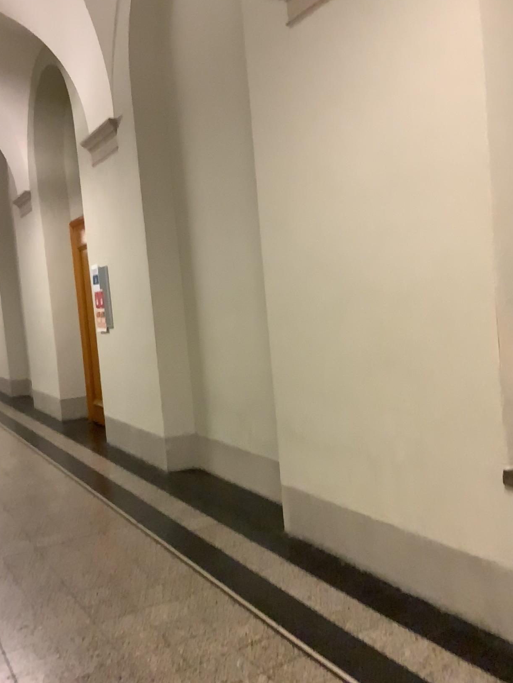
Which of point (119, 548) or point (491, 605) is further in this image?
point (119, 548)

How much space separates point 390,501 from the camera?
3.19 m

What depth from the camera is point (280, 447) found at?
4.03 meters

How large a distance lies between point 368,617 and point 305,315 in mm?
1524

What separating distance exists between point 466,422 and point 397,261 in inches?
29.7

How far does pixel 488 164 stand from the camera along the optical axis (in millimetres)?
2526

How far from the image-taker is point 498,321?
2579 millimetres

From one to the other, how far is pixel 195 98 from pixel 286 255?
1.83m

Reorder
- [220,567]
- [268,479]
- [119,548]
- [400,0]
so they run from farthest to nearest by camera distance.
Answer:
[268,479]
[119,548]
[220,567]
[400,0]

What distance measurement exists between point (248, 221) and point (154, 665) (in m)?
2.89

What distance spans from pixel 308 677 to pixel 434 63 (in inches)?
94.7

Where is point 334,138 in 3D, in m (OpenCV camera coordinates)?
(0.37, -0.98, 3.24)

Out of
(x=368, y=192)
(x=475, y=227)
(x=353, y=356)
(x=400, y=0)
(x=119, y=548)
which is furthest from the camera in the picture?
(x=119, y=548)

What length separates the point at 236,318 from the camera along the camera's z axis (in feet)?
15.7

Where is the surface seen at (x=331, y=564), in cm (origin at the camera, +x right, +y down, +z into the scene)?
(39, 116, 351)

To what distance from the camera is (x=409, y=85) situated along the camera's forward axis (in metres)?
2.78

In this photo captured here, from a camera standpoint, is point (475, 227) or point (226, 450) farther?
point (226, 450)

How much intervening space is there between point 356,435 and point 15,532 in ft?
7.92

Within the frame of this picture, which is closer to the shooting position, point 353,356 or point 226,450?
point 353,356

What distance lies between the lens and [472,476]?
273 centimetres

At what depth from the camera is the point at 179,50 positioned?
4.88 metres

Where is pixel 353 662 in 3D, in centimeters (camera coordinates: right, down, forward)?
(37, 122, 258)

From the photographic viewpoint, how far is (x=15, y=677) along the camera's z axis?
2646mm
